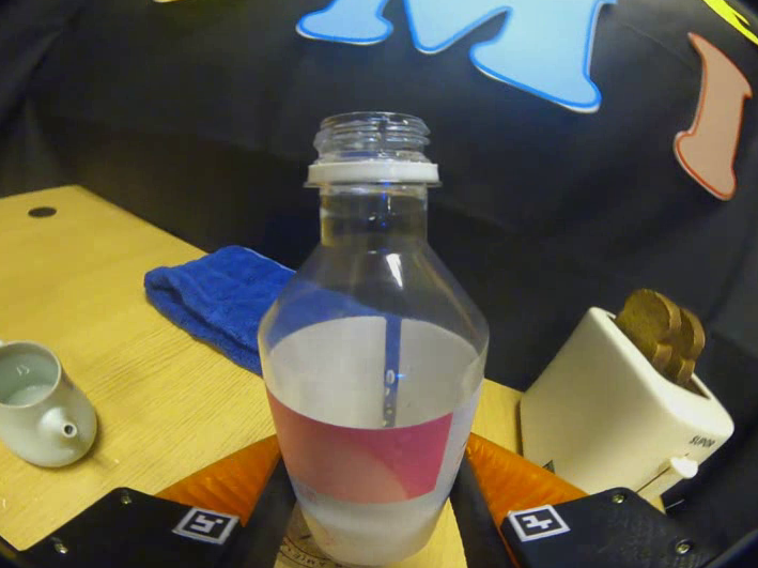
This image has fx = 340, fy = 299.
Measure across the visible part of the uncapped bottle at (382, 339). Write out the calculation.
Actual span ~ 6.1 cm
Edge pixels: (260, 353), (487, 327)
Span in pixels = sqrt((487 - 260)**2 + (353 - 327)**2) = 228 px
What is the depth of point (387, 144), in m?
0.078
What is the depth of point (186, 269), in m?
0.327
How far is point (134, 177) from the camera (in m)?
0.431
